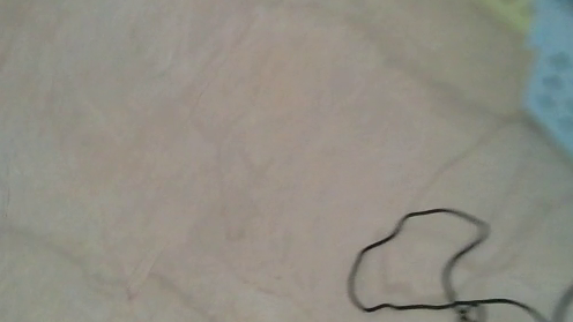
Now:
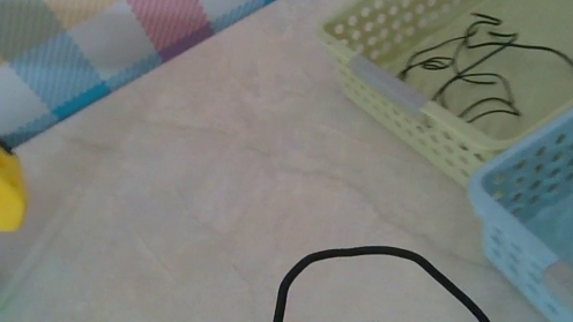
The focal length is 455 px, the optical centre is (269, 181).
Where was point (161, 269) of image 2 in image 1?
[109, 129]
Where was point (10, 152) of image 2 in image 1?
moved
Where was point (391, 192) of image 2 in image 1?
[402, 28]
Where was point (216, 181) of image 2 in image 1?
[177, 20]
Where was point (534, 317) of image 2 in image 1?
out of view
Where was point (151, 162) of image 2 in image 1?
out of view
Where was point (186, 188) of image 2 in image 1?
[140, 29]
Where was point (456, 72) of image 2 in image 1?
out of view
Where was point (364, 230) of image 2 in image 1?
[364, 77]
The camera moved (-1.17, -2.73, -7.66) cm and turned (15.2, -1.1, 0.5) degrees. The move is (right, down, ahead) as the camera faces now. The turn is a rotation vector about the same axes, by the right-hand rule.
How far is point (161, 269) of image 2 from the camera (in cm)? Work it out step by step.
Same point in image 1: (109, 129)
Lens distortion: small
With the camera's turn undone = (109, 129) rotated by (-15.2, 1.1, -0.5) degrees = (118, 252)
Parallax in x = 118 - 161 = -43 px
Pixels from centre = 118 - 269 = -151 px
Depth = (focal length * move right - pixels from centre * move ahead) / parallax = (455 * (-1.17) - (-151) * (-7.66)) / (-43) = (-532.35 - 1156.66) / (-43) = -1689.01 / (-43) = 39.3 cm
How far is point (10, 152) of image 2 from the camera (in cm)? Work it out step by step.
Same point in image 1: it moved, so can't triangulate
Estimated depth ≈ 21.2 cm
